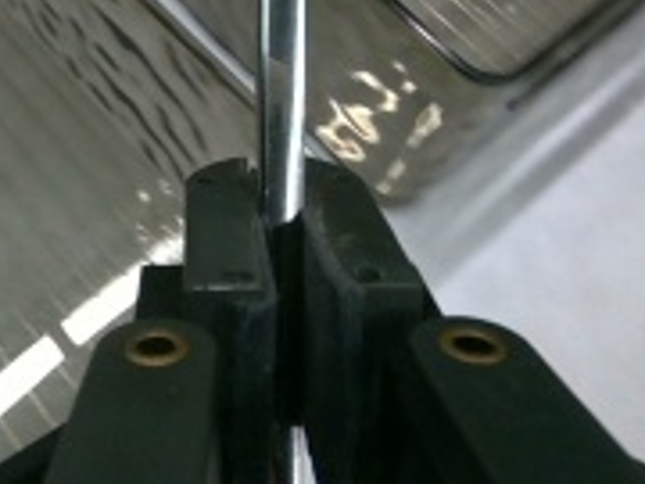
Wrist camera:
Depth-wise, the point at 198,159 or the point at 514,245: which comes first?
I'd say the point at 198,159.
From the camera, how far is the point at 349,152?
I'd estimate 23.8 cm.
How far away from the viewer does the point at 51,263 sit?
21.7 cm or so.
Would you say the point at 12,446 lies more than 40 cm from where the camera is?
no
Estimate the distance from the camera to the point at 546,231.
I'd estimate 25.9 cm.
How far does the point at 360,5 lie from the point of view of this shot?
19.1 cm, roughly.
